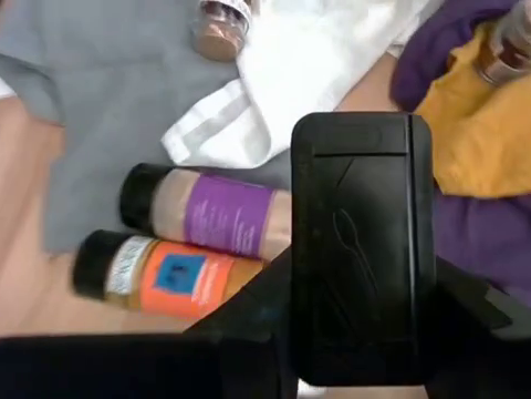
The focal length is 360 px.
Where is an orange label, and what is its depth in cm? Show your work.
Position in the image: (186, 273)
Edge pixels: (144, 273), (224, 291)
Span in the image = sqrt((224 - 144)**2 + (291 - 273)**2) = 82 px
Physical span ~ 4.9 cm
Depth = focal length * physical span / span in the image = 360 * 4.9 / 82 = 21.5 cm
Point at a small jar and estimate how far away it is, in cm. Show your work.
Position in the image: (220, 28)
Edge pixels: (193, 31), (247, 31)
Span in the image = 247 - 193 = 54 px
Physical span ~ 3.8 cm
Depth = focal length * physical span / span in the image = 360 * 3.8 / 54 = 25.3 cm
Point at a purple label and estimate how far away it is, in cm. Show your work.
Position in the image: (228, 204)
Edge pixels: (187, 206), (264, 223)
Span in the image = sqrt((264 - 187)**2 + (223 - 206)**2) = 79 px
Physical span ~ 4.9 cm
Depth = focal length * physical span / span in the image = 360 * 4.9 / 79 = 22.3 cm
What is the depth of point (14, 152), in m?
0.267
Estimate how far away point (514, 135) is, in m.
0.242
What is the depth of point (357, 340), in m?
0.071
